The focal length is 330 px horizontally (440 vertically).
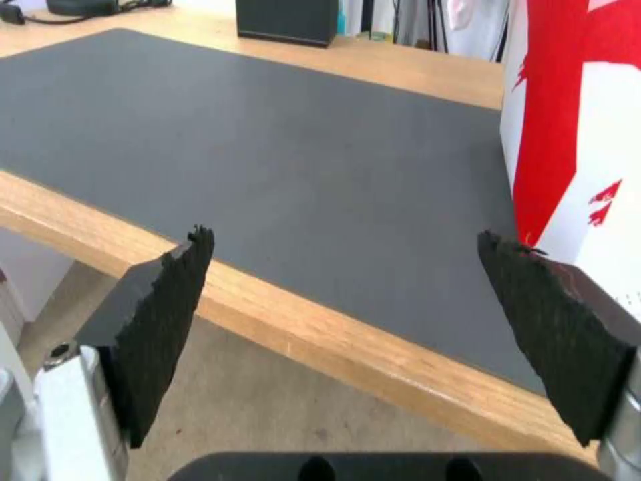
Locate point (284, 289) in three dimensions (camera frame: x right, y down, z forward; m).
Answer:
(-0.027, 0.027, 0.247)

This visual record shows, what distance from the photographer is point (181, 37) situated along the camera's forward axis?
68.6 centimetres

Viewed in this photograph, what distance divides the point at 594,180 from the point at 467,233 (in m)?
0.108

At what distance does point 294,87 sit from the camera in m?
0.526

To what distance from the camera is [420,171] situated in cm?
37.0

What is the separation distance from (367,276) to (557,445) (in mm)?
139

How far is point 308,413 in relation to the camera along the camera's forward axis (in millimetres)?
988

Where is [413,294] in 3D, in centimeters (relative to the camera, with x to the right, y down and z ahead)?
(7.2, 3.0, 25.0)

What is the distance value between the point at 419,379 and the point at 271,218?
0.166m

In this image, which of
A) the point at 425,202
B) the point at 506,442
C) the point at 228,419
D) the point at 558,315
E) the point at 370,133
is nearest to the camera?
the point at 558,315

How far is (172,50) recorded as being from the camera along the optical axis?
0.624m

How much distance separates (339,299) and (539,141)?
0.175 meters

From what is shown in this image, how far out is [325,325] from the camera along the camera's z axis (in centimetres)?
22.8

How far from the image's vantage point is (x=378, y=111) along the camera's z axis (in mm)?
476

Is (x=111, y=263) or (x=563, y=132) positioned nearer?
(x=563, y=132)

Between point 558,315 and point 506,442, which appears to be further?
point 506,442

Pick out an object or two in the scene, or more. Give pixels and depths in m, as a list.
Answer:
- mat (268,147): 0.392 m
- bag (574,120): 0.209 m

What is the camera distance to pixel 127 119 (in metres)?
0.424
